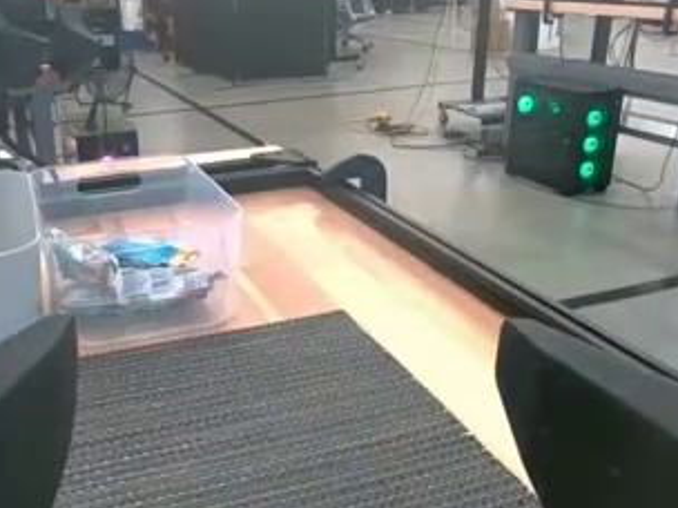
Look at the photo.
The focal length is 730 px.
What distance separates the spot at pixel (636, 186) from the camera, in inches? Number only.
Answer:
139.0
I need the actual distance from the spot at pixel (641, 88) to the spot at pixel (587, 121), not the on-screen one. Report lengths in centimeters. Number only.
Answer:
24.6
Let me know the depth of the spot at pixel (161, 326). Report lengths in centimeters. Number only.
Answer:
49.2
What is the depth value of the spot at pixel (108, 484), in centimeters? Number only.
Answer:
34.5
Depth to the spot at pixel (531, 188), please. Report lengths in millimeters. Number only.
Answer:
3541
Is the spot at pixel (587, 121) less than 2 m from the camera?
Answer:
No
